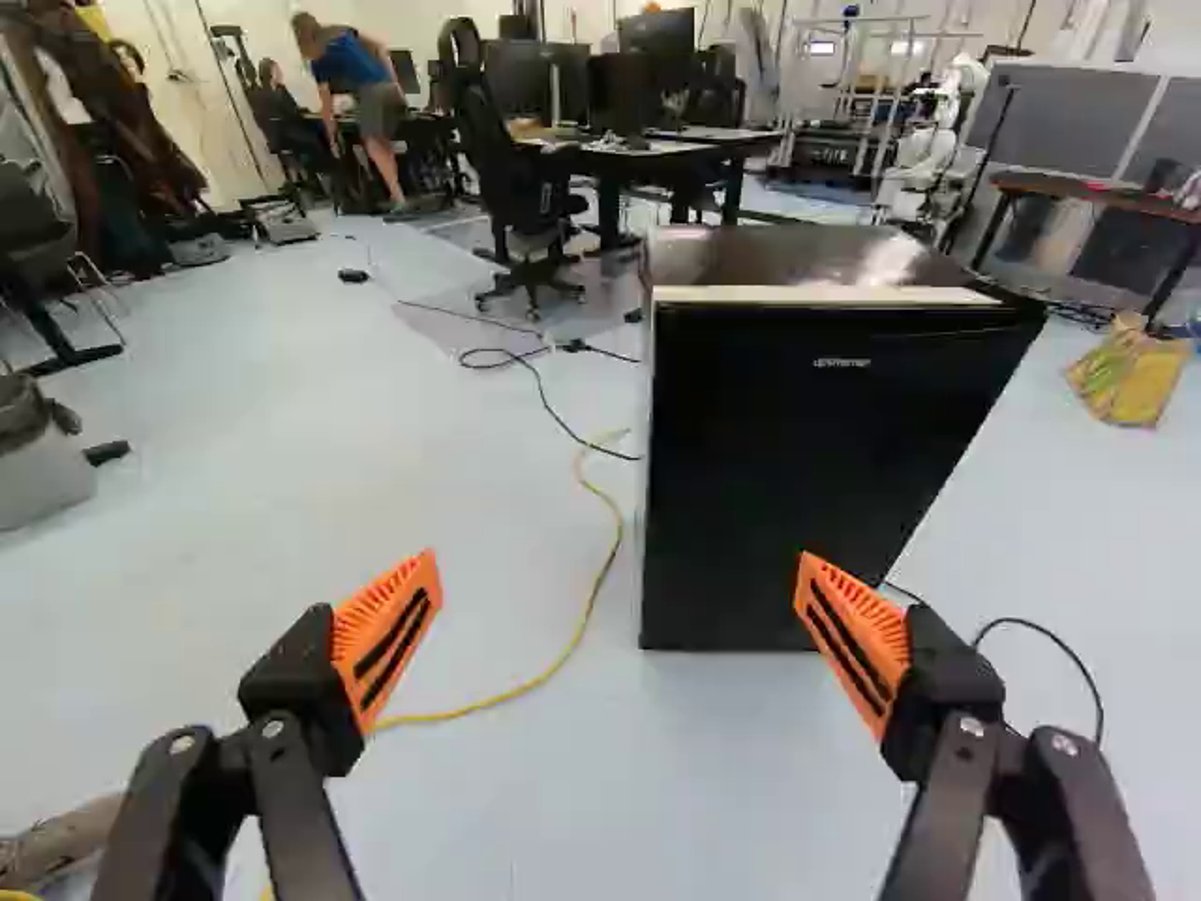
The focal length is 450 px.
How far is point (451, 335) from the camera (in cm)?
229.7
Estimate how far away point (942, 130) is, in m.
2.230
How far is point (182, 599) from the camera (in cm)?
111.3
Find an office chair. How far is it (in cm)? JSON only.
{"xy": [515, 179], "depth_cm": 194.4}
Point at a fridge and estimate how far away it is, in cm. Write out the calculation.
Position in the image: (815, 479)
Edge pixels: (646, 434), (972, 438)
Apparent size = sqrt((972 - 646)**2 + (438 - 434)**2) = 326 px
Actual size ~ 45.8 cm
Distance from the camera = focal length * actual size / apparent size = 450 * 45.8 / 326 = 63.2 cm
